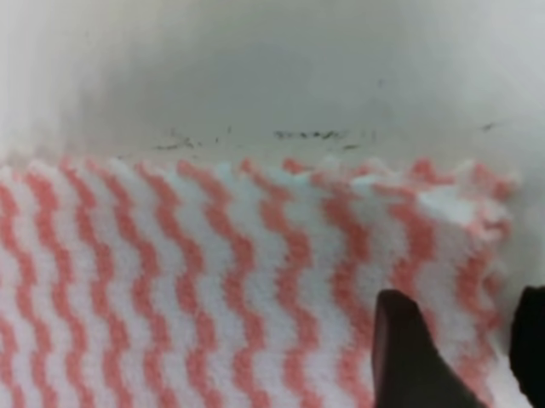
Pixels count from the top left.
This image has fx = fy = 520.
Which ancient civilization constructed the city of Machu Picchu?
Machu Picchu was constructed by the Inca civilization.
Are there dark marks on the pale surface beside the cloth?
Yes, there are.
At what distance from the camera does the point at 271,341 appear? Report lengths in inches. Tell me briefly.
5.4 inches from the camera.
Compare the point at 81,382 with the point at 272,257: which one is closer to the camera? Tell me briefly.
That would be the point at 272,257.
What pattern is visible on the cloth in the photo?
The cloth has wavy, zigzag-like stripes in reddish pink and white.
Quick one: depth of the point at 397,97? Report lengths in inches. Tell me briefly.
I'd say 4.7 inches.
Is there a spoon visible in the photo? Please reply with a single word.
No
